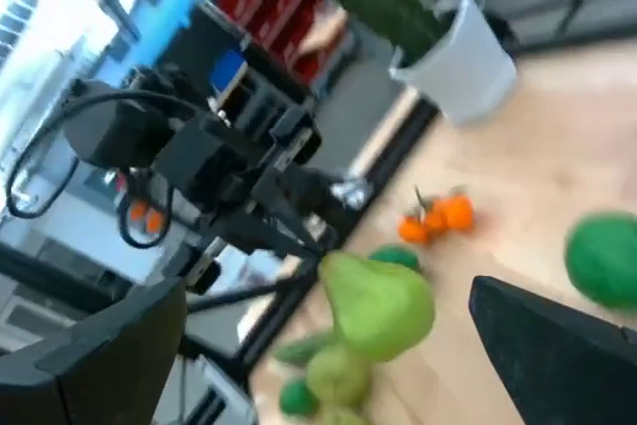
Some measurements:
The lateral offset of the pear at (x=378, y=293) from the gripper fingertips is 5.1 centimetres right.
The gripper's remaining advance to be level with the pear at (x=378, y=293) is 14.2 centimetres.
